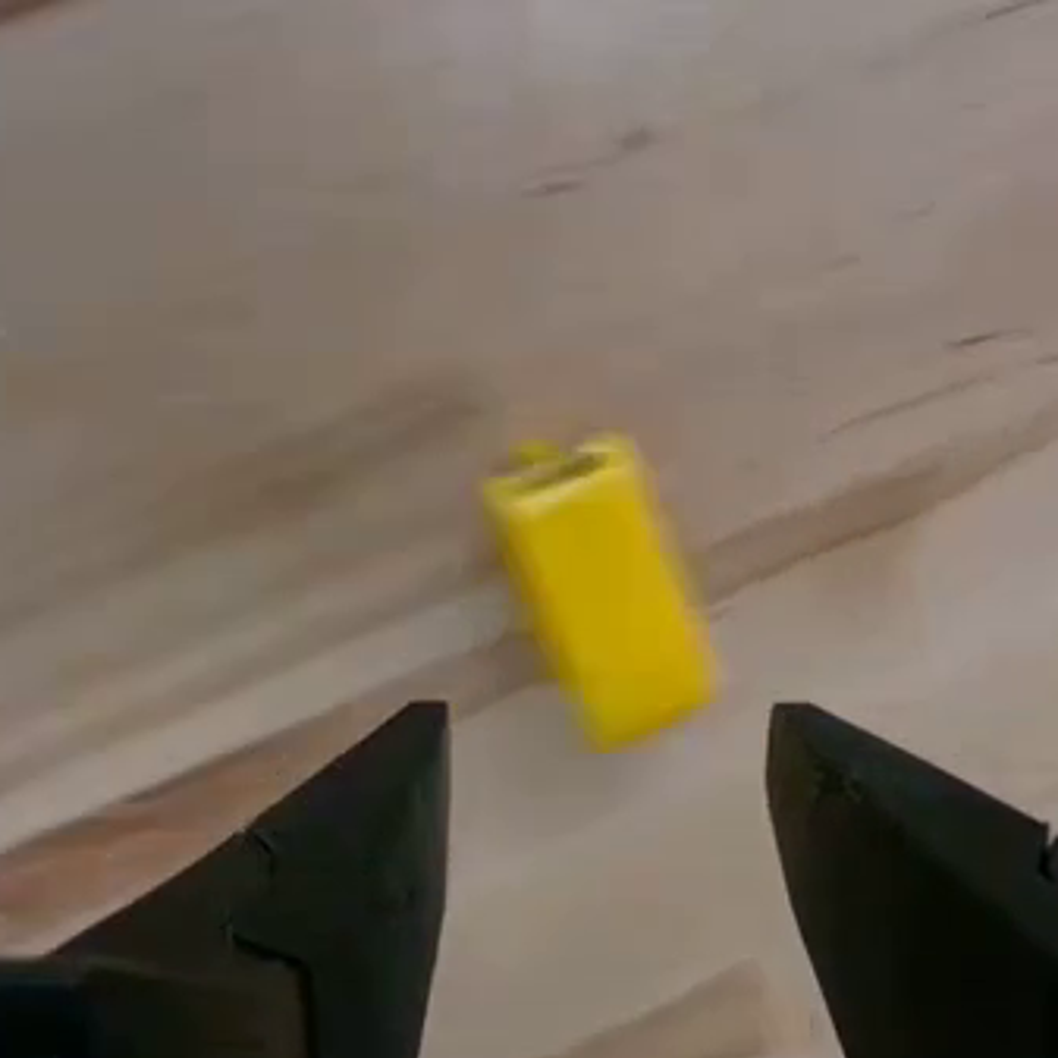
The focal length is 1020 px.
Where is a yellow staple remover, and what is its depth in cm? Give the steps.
Location: (601, 588)
Edges: (526, 616), (676, 553)
Size in pixels = √((676 - 526)² + (616 - 553)²) = 163 px
True size ≈ 2.0 cm
Depth = focal length × true size / size in pixels = 1020 × 2.0 / 163 = 12.5 cm
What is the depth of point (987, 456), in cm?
15.8
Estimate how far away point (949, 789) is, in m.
0.080
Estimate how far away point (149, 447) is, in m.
0.120
